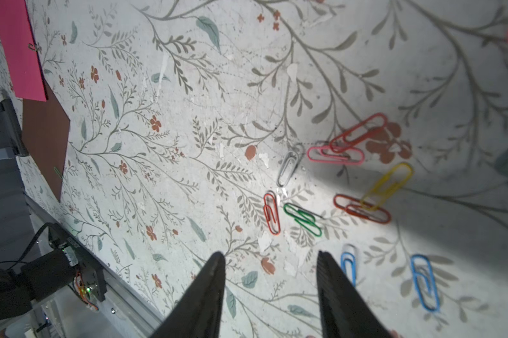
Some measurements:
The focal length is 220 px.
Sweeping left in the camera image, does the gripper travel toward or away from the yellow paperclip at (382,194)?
away from
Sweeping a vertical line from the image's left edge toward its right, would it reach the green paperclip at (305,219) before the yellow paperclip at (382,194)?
yes
